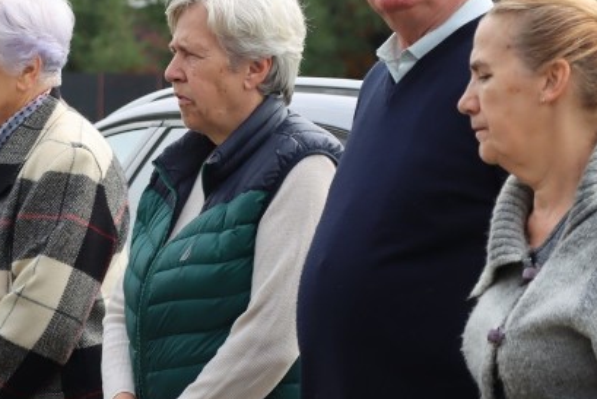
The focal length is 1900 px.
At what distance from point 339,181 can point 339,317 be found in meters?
0.27

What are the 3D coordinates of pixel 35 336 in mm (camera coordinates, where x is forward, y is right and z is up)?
(3954, -547, -286)

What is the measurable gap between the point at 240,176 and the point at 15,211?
0.53 m

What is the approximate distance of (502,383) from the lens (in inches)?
107

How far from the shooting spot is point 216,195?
12.8ft

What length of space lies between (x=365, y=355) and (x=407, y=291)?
0.45ft

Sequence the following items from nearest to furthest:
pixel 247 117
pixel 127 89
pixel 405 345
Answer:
pixel 405 345, pixel 247 117, pixel 127 89

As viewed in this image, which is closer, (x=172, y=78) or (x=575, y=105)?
(x=575, y=105)

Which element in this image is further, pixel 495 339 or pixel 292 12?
pixel 292 12

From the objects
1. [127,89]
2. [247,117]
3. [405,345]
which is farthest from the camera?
[127,89]

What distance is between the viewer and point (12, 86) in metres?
4.20

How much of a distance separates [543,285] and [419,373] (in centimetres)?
64

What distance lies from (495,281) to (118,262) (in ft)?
5.08

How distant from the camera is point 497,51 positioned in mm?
2795

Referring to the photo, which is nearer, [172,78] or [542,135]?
[542,135]

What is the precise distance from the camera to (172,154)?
4092 mm

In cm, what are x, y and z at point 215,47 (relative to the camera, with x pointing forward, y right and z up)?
(393, -17, 31)

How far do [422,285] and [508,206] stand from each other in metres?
0.45

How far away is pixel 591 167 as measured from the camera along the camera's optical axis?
8.83 feet

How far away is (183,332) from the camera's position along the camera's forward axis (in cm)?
385

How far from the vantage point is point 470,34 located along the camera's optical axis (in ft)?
11.5

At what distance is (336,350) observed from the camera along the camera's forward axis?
334 cm

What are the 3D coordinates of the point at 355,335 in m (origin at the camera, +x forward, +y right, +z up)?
(3.31, 0.10, -0.23)
